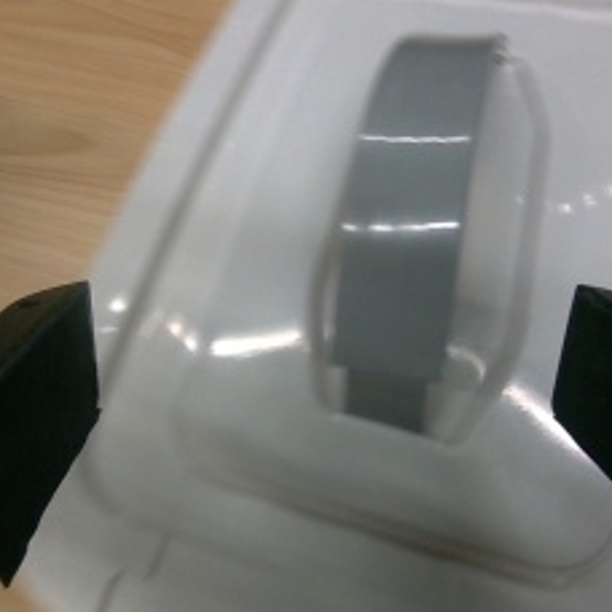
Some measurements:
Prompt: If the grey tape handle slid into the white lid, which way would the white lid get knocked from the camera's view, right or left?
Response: left

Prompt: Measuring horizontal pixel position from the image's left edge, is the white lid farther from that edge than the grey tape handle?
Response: no

